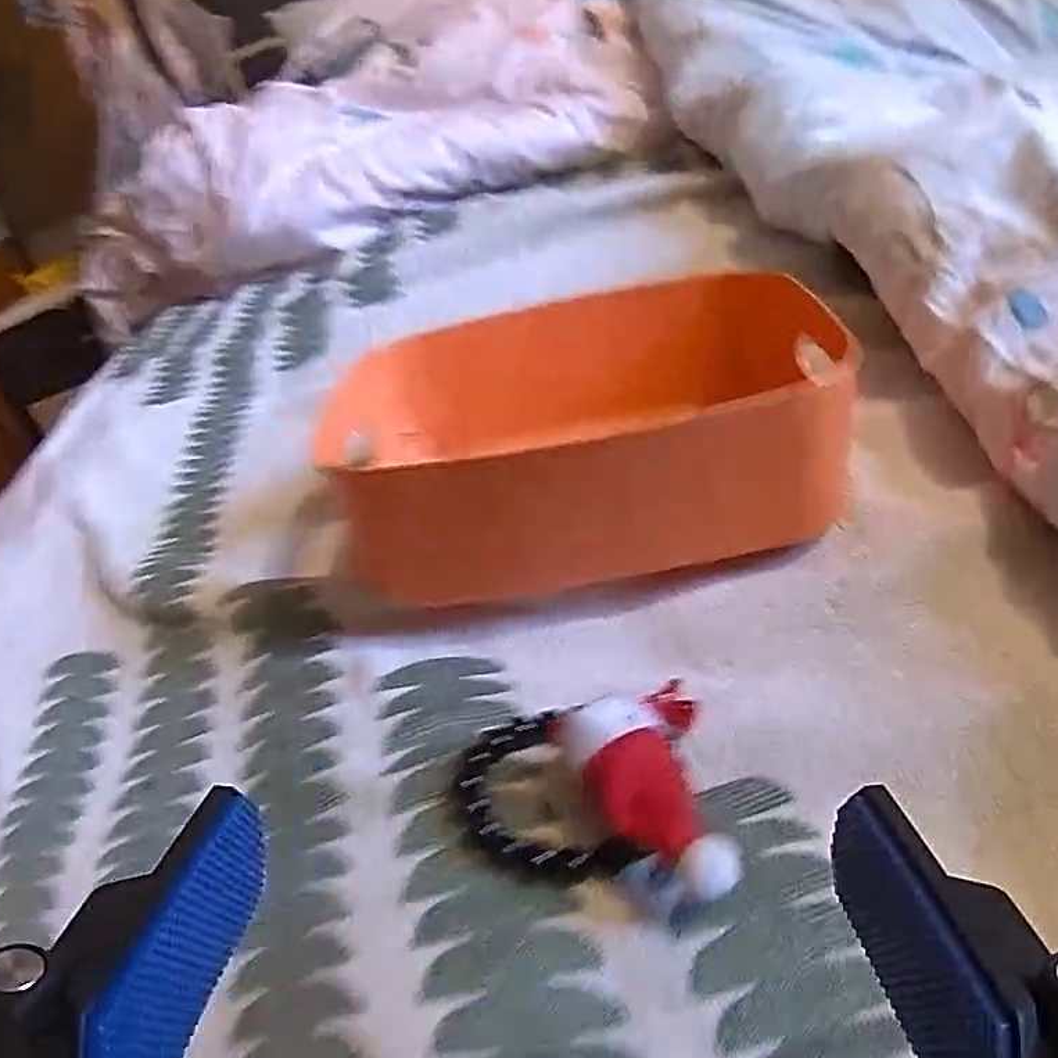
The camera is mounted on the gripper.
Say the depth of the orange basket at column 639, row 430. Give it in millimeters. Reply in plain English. About 262 mm from the camera.
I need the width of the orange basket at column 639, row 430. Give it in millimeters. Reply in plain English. Best guess: 177 mm.
